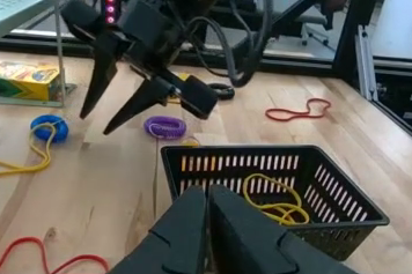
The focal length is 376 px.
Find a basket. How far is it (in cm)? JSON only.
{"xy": [269, 193], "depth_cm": 36.7}
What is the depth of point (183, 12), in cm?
39.3
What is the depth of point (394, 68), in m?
0.792
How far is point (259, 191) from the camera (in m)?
0.366
